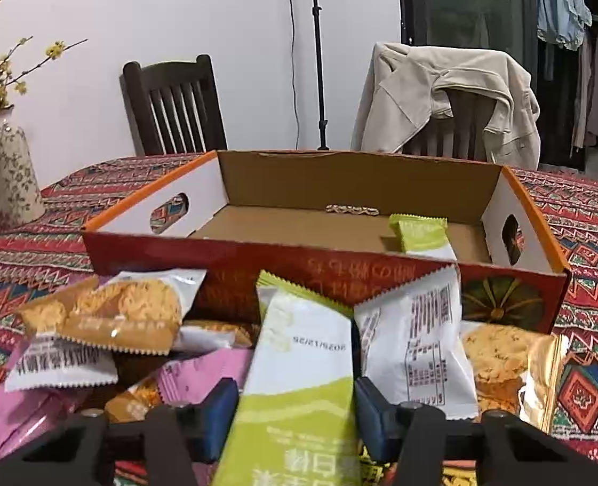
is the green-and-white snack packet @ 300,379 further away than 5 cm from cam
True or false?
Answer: true
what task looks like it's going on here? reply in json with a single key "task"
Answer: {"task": "picking up wrapped snacks and putting them in a cardboard box"}
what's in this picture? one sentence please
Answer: a gripper holds a snack packet among other wrapped snacks in front of an open cardboard box on a table with a patterned red cloth.
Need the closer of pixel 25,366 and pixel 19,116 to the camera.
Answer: pixel 25,366
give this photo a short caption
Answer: gripper sorting snacks by a box
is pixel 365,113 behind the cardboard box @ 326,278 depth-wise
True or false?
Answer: true
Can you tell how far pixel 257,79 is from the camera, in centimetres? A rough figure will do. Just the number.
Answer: 155
